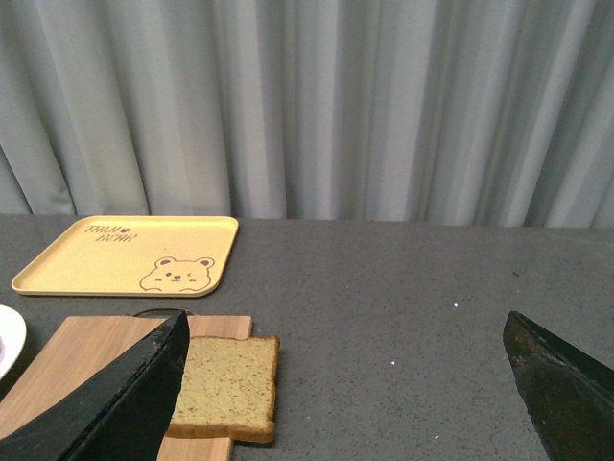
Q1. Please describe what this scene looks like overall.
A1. A dark grey surface stands in front of a pleated grey curtain, with most of the items gathered on the left side. There is a yellow tray with a bear drawing, a wooden board with a flat brown item lying partly on it, and part of a white round object at the left edge. Two dark gripper fingers reach in from the lower corners.

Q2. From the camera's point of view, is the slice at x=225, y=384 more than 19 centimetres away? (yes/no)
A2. Yes

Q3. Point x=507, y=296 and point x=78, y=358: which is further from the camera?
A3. Point x=507, y=296

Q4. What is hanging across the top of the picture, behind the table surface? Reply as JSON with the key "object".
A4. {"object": "curtain"}

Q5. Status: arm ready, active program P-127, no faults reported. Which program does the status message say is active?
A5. The active program is P-127.

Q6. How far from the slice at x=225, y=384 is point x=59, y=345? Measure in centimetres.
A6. 22.1 centimetres

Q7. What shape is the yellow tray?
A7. The yellow tray is a rectangle with rounded corners.

